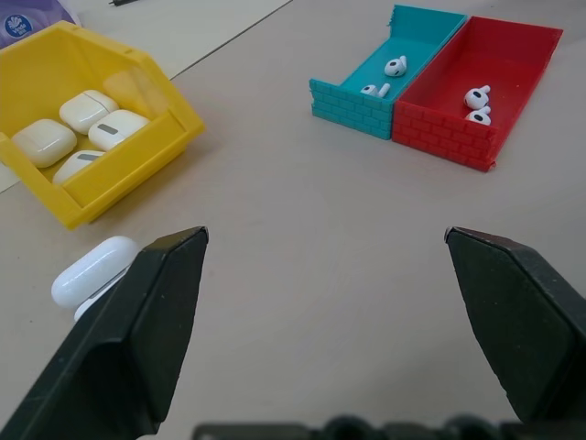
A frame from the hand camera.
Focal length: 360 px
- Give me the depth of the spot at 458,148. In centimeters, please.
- 24.0 centimeters
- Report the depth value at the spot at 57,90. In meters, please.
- 0.313 meters
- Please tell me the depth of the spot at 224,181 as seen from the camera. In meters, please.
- 0.266 meters
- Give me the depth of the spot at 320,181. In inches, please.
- 10.0 inches
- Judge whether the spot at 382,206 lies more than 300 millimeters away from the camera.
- No
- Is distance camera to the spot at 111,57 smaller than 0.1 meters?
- No
